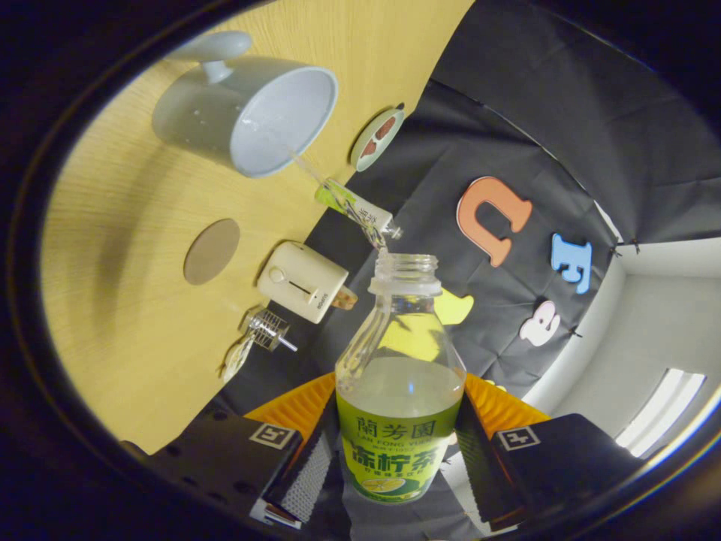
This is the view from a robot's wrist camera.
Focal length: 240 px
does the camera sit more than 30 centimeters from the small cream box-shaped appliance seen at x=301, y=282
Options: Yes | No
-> Yes
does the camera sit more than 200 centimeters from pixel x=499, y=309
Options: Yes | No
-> No
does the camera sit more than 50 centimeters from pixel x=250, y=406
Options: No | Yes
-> Yes
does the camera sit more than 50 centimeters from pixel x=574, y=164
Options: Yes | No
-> Yes
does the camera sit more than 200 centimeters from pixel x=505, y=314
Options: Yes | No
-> No
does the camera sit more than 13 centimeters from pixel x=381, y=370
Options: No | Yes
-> No
